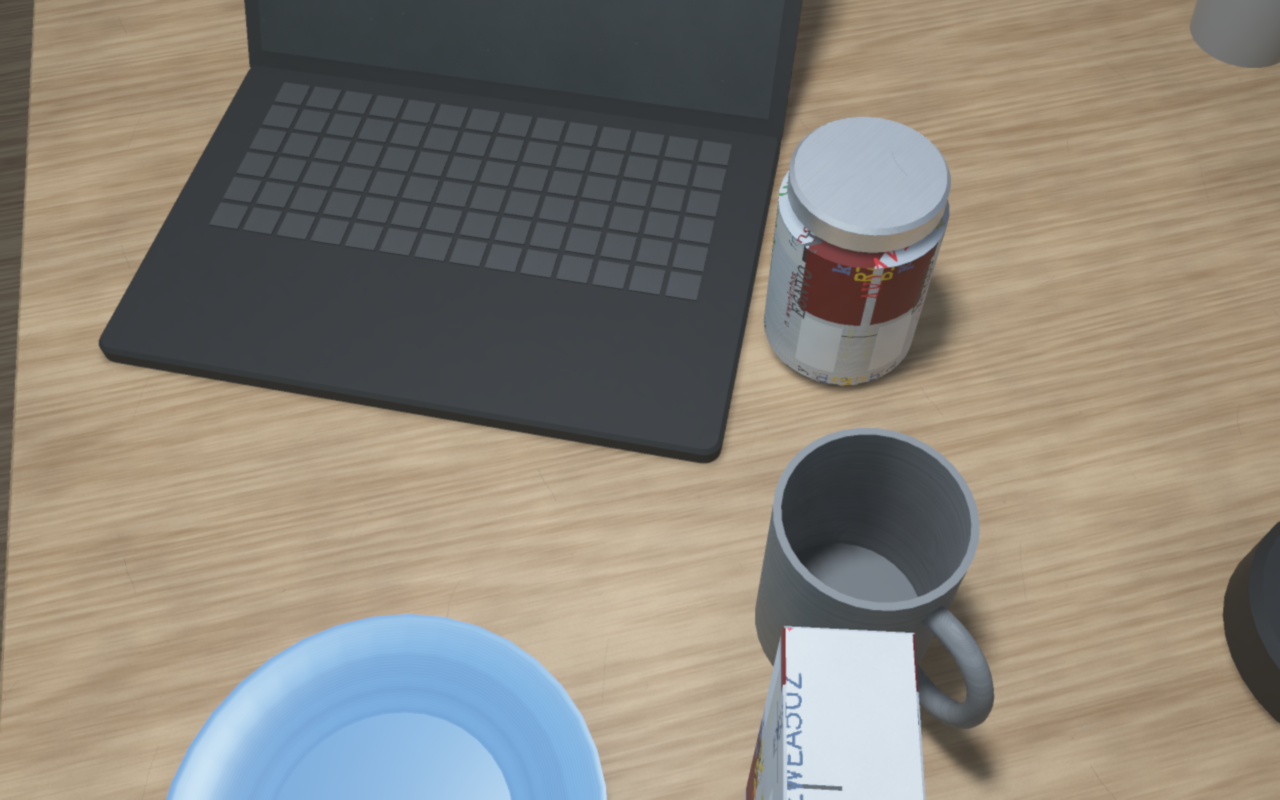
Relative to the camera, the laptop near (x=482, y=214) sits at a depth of 25.1 inches.
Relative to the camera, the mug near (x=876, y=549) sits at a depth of 21.0 inches.
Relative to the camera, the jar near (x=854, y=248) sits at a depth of 19.8 inches.
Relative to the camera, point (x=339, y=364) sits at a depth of 23.1 inches.
